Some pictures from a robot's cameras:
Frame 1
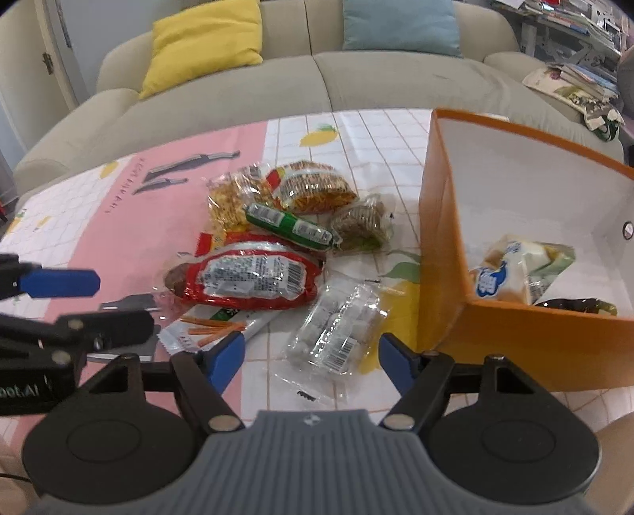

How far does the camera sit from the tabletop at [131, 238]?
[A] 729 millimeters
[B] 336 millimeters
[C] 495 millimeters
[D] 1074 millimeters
[B] 336 millimeters

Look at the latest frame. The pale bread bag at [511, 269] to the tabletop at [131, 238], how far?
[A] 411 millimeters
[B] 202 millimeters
[A] 411 millimeters

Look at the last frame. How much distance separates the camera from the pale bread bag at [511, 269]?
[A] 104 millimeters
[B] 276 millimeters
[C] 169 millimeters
[C] 169 millimeters

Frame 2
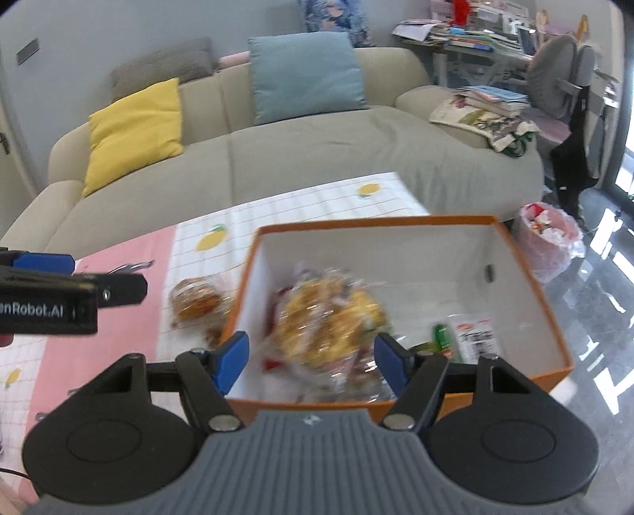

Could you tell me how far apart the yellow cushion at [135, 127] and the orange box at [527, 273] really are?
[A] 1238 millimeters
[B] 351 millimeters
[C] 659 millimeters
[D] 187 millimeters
[A] 1238 millimeters

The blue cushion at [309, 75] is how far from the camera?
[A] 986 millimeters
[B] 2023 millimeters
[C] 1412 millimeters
[A] 986 millimeters

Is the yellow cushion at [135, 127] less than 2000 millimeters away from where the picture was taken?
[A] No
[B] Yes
[B] Yes

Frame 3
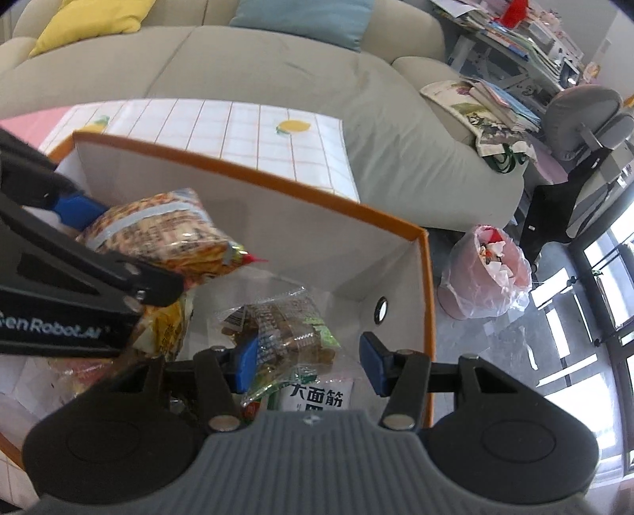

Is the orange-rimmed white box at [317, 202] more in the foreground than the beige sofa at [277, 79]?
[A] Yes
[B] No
[A] Yes

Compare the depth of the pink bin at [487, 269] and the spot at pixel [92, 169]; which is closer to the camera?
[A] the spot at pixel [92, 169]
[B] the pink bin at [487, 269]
[A] the spot at pixel [92, 169]

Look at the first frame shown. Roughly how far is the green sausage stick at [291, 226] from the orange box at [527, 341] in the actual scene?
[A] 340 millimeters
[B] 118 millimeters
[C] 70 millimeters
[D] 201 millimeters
[D] 201 millimeters

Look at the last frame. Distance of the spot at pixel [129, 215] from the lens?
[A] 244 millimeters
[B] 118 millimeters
[B] 118 millimeters

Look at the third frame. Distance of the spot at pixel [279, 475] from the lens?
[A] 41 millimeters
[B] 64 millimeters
[A] 41 millimeters

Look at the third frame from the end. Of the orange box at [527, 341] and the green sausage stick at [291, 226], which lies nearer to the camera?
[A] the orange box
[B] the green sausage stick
[A] the orange box

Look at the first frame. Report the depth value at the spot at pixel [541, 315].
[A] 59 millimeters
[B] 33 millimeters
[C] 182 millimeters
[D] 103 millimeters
[D] 103 millimeters

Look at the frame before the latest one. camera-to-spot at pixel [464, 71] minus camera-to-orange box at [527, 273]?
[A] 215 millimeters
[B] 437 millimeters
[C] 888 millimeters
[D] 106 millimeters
[C] 888 millimeters

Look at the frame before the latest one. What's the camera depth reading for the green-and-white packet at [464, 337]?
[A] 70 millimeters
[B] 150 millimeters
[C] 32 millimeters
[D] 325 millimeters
[D] 325 millimeters

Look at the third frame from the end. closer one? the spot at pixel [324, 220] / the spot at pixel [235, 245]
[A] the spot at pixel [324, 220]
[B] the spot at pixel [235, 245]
[B] the spot at pixel [235, 245]

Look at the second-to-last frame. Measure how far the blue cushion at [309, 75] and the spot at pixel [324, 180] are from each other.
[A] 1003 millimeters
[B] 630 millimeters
[B] 630 millimeters

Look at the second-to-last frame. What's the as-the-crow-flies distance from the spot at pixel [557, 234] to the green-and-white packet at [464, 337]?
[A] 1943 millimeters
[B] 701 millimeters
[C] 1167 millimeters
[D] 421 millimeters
[B] 701 millimeters

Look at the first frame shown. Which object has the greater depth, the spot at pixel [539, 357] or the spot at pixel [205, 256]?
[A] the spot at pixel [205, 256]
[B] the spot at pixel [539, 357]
[A] the spot at pixel [205, 256]

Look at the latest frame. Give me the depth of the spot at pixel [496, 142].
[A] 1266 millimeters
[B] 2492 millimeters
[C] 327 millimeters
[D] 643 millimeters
[D] 643 millimeters

